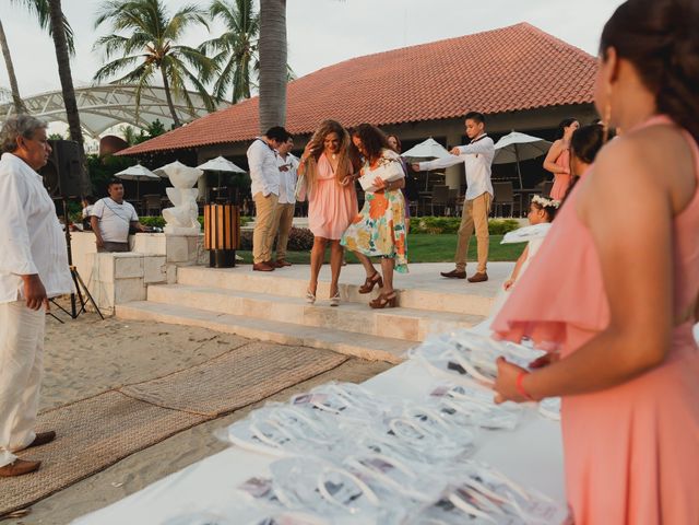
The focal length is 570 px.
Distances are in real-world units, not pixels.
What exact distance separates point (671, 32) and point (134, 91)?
34.0 m

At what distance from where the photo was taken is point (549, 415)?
7.25 feet

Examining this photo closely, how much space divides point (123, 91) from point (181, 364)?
29.7 meters

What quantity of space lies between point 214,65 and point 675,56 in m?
28.6

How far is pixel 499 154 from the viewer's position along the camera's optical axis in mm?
15938

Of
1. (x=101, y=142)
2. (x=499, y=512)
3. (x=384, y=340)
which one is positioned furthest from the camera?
(x=101, y=142)

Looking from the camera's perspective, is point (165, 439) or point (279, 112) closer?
point (165, 439)

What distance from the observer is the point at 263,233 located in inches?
308

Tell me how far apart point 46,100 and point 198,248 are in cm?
2823

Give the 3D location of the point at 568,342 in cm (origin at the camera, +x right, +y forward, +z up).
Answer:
(39, 101, -14)

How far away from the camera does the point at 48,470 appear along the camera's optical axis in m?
3.50

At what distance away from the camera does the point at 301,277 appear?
23.5ft

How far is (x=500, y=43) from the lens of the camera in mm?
20344

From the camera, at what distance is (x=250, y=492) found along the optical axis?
1.57 metres

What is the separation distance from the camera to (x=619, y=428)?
956 mm

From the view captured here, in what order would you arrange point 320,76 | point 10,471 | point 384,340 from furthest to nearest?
point 320,76
point 384,340
point 10,471

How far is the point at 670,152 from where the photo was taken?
0.84 metres

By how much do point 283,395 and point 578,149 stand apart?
282cm

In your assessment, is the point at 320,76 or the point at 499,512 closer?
the point at 499,512

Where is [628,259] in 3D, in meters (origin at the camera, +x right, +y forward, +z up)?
(0.40, 0.81, 0.00)

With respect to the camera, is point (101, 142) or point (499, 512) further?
point (101, 142)

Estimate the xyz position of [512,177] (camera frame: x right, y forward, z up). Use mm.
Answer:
(5184, 18016, 2687)

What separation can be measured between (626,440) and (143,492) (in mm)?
1391
